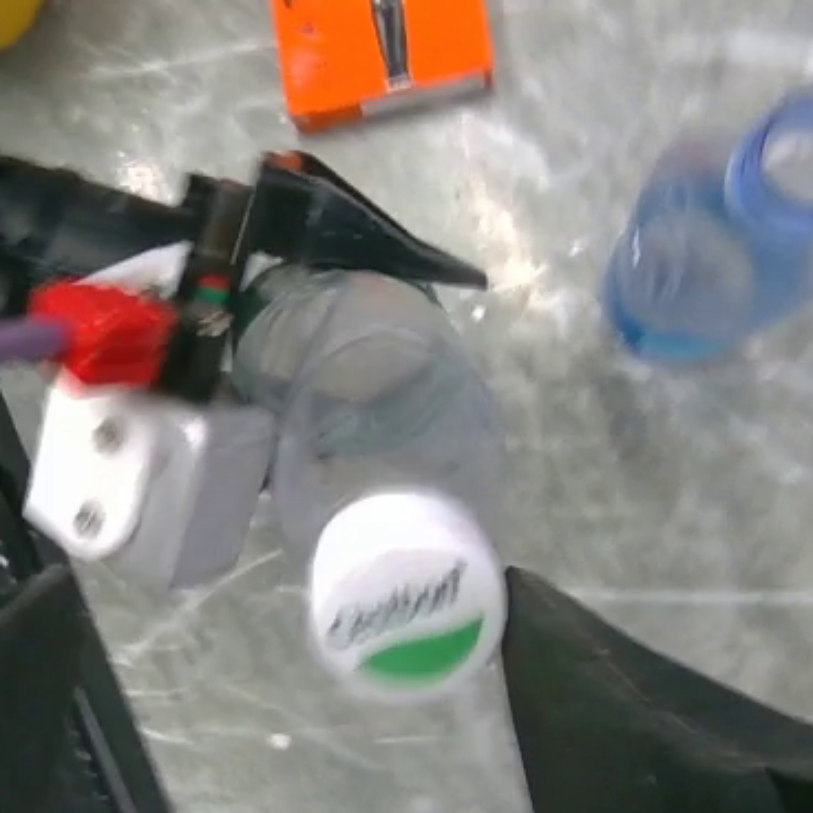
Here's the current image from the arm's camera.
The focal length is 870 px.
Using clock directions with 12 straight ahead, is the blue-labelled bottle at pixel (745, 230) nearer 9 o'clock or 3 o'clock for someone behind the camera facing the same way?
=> 3 o'clock
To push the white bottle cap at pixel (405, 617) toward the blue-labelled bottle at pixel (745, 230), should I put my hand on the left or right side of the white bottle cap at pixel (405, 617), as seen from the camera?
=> left
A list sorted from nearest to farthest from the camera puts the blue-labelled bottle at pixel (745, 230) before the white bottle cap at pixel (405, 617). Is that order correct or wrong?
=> wrong
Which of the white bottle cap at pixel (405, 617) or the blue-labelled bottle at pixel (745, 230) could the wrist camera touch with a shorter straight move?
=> the white bottle cap
